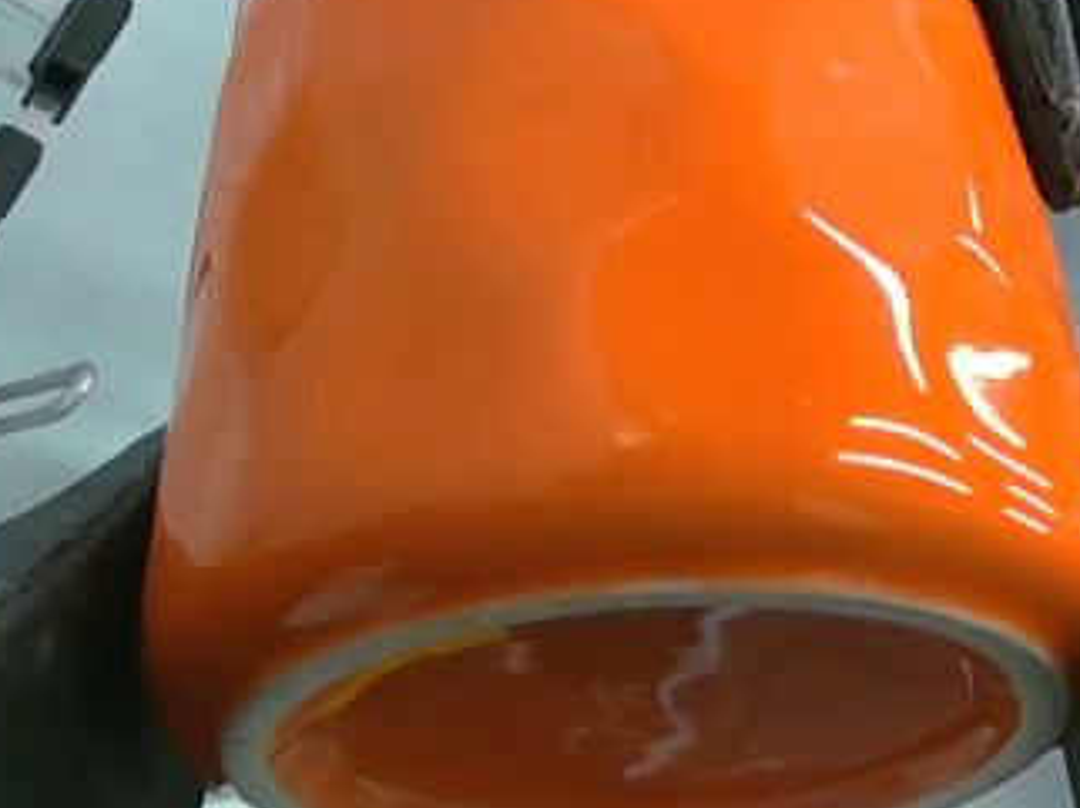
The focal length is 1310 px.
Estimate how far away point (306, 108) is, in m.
0.109
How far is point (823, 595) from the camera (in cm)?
8.5
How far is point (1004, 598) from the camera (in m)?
0.090
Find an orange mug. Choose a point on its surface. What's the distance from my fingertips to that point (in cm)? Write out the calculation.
Where the fingertips would meet: at (646, 437), depth ≈ 14.9 cm
Orange mug: at (638, 507), depth ≈ 8.2 cm
Ahead = object depth - fingertip depth = 8.2 - 14.9 = -6.7 cm
Right of the fingertips ≈ 0.0 cm
Down from the fingertips ≈ -0.4 cm
Distance = sqrt(ahead^2 + right^2 + down^2) = sqrt((-6.7)^2 + 0.0^2 + (-0.4)^2) = 6.7 cm
